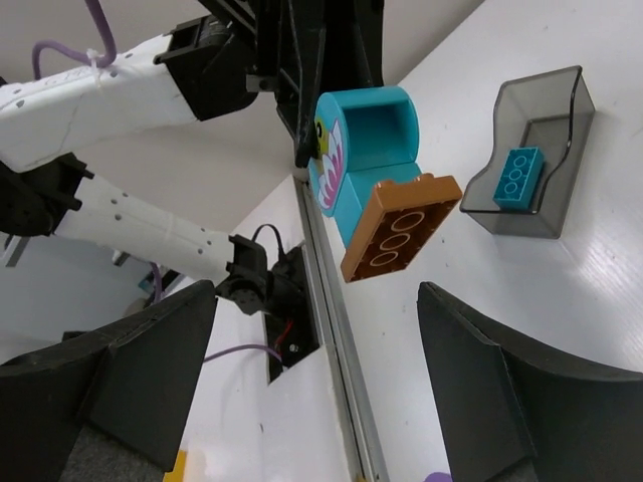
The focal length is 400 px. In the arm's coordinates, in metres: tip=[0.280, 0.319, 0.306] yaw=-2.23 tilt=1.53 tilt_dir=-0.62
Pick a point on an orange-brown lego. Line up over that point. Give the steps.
Orange-brown lego: at (403, 215)
Where the gripper would land: (563, 418)
Offset right in the image ≈ 0.040 m, after correcting for the viewing angle (in raw pixels, the point is left of the landing spot)
Offset up in the image ≈ 0.016 m
Image right, in the arm's axes = (cos(yaw), sin(yaw)) = (cos(-2.23), sin(-2.23)) = (-0.612, -0.790)
Image up, in the arm's axes = (-sin(yaw), cos(yaw)) = (0.790, -0.612)
Move = offset right × image right + offset up × image up = 0.040 × (-0.612, -0.790) + 0.016 × (0.790, -0.612) = (-0.012, -0.041) m
New position = tip + move = (0.280, 0.319) + (-0.012, -0.041) = (0.268, 0.278) m
Length of the move = √((-0.012)² + (-0.041)²) = 0.043 m
Lined up to begin with (within 0.02 m)? 0.043 ≥ 0.02, so no
